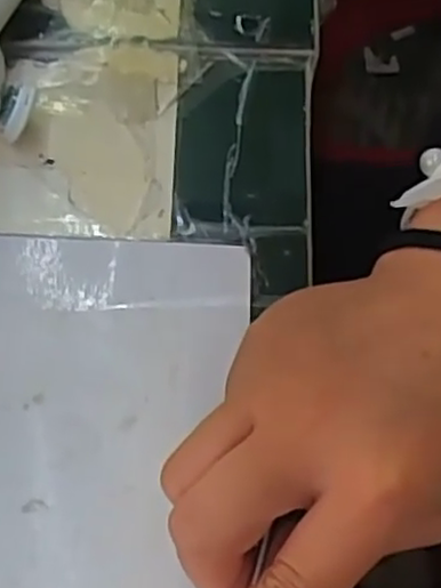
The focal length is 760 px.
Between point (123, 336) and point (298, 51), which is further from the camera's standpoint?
point (298, 51)

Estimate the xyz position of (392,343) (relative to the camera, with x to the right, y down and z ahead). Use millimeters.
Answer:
(47, 14, 212)

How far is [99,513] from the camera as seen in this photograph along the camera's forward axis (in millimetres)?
242

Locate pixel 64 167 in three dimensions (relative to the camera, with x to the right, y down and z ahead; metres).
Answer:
(-0.058, -0.047, 0.278)

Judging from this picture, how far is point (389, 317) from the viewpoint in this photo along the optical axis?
8.74 inches

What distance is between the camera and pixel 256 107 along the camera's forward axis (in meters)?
0.29

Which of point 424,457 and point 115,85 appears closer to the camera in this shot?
point 424,457

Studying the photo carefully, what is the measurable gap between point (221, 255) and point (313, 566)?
0.384 feet

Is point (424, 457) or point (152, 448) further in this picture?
point (152, 448)

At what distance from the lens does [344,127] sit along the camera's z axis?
1118 mm

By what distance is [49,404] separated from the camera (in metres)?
0.25

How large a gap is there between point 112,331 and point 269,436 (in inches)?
3.23

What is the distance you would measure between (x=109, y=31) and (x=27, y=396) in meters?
0.14

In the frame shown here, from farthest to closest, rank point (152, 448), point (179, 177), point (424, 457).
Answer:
point (179, 177) → point (152, 448) → point (424, 457)

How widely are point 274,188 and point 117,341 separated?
0.08 meters

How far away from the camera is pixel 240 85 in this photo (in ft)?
0.97

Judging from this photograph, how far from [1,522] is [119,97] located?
0.16 meters

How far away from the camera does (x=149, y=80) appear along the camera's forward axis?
0.29m

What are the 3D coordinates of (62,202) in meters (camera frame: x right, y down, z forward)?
(-0.058, -0.033, 0.275)

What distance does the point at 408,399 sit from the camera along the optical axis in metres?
0.20

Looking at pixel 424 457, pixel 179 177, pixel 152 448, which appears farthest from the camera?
pixel 179 177

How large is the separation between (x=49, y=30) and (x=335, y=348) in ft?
0.57

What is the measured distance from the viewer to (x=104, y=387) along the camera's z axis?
0.26 m
